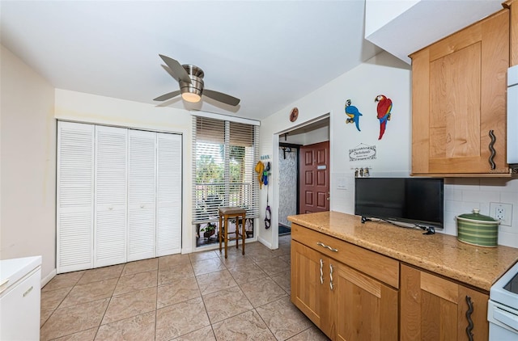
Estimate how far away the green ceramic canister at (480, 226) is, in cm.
114.5
